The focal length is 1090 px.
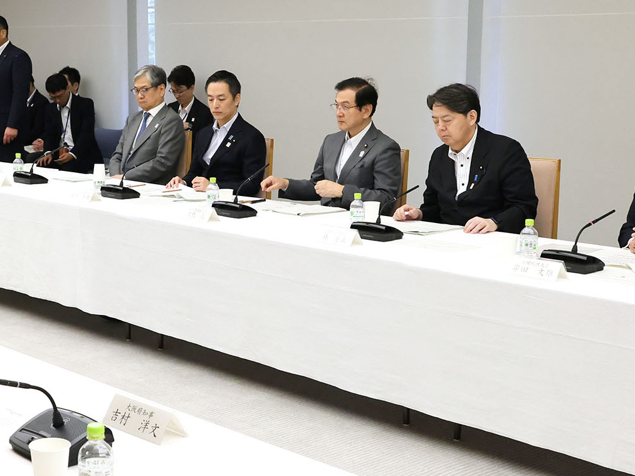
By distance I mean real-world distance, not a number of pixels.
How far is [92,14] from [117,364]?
4.90 m

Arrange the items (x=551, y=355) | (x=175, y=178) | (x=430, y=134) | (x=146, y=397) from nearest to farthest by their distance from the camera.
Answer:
(x=551, y=355) → (x=146, y=397) → (x=175, y=178) → (x=430, y=134)

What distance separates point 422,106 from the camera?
6.77m

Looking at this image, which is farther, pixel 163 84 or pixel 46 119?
pixel 46 119

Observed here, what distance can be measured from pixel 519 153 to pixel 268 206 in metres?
1.10

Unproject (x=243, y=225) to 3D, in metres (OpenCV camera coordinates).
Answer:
(-0.31, -0.05, 4.46)

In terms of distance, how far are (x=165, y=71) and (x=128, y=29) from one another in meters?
0.56

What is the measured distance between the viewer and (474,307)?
3575 millimetres

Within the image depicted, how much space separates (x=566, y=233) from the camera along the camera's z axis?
20.7 feet

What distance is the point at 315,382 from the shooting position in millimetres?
4634

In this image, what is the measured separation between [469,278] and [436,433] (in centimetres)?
76

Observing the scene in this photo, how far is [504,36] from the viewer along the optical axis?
21.0ft

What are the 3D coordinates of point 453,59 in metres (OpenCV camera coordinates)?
(0.80, -1.07, 6.63)

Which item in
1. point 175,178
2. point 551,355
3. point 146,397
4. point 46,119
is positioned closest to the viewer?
point 551,355

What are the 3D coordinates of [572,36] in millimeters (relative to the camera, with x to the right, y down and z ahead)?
(1383, -1111, 6126)

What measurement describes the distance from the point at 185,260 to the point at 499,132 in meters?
2.69

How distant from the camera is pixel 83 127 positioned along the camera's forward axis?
8.40m

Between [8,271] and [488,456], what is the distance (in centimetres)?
284

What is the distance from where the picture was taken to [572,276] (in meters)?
3.53

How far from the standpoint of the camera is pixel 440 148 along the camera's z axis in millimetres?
4836

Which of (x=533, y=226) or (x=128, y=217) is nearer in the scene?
(x=533, y=226)

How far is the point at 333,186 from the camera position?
5.03 metres

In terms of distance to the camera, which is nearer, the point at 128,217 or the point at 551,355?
the point at 551,355
